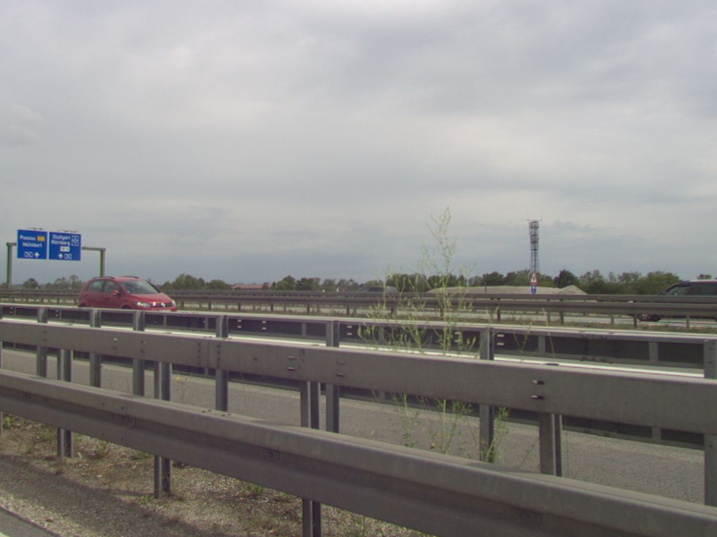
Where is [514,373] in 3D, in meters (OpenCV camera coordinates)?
(2.35, 1.57, 10.23)

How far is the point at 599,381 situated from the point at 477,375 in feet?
5.33

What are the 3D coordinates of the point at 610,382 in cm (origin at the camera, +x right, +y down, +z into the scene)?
(346, 155, 948)

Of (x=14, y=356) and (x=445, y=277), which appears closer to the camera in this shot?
(x=445, y=277)

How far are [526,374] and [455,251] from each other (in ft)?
21.0

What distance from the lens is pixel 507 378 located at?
977 cm

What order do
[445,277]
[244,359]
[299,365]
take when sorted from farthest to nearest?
[244,359] > [299,365] > [445,277]

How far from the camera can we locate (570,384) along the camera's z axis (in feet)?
30.6

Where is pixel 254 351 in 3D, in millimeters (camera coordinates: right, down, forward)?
(-2144, 1662, 12941)

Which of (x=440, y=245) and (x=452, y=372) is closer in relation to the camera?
(x=440, y=245)

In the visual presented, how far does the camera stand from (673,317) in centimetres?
2082

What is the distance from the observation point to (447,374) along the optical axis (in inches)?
405

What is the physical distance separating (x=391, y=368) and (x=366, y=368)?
40 centimetres

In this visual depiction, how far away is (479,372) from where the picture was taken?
1039cm

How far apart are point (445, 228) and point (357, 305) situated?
66.8 feet

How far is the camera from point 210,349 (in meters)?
13.2

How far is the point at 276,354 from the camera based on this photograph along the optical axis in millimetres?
12498

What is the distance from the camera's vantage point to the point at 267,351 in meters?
12.8

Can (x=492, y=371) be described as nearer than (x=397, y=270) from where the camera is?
No

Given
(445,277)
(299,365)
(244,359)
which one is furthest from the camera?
(244,359)

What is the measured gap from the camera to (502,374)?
1003cm

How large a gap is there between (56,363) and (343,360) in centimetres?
518

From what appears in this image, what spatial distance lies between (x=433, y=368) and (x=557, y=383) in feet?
6.20
